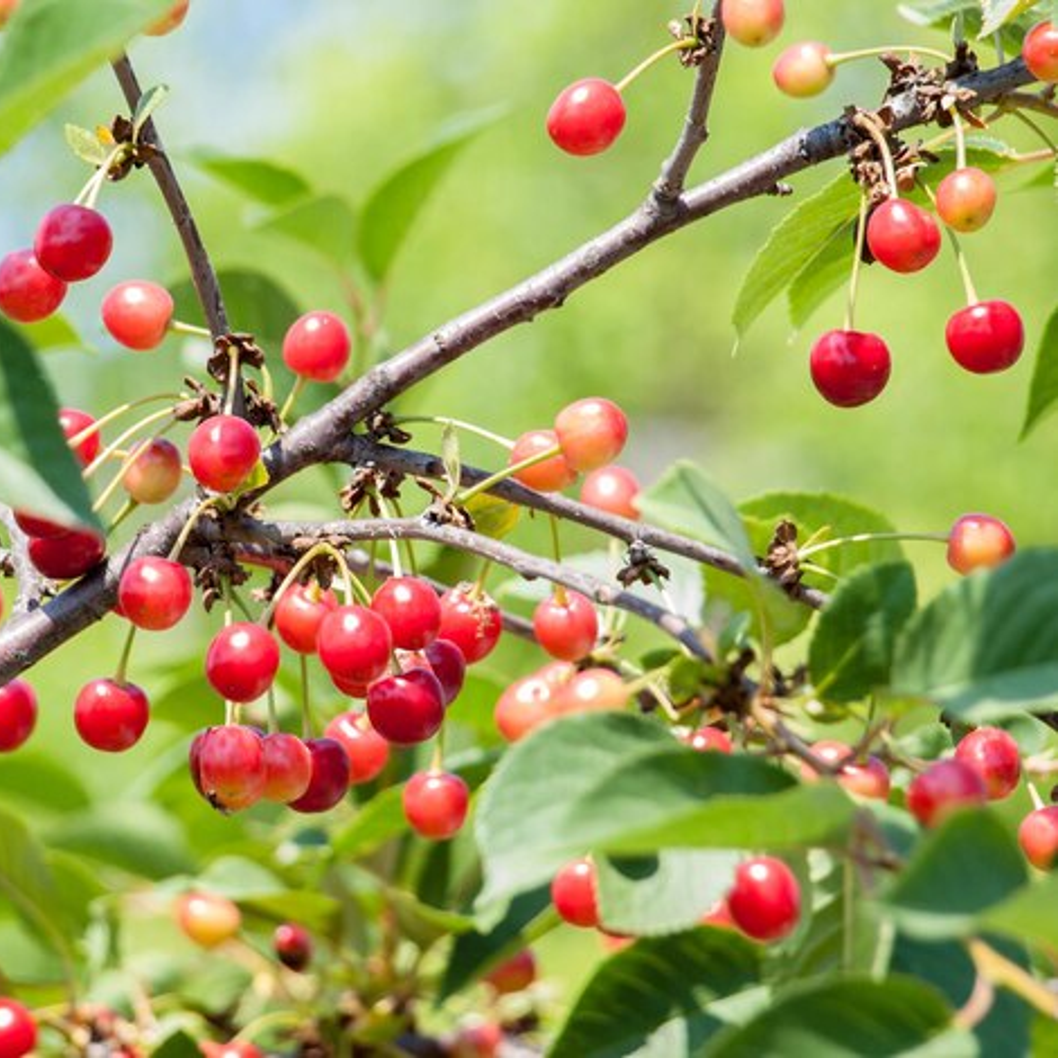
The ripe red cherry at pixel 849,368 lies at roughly 630 millimeters from the camera.
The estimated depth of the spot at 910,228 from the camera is 593 millimeters.
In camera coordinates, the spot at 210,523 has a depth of 582 millimeters.
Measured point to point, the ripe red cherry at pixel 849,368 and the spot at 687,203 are 72 millimeters apart.
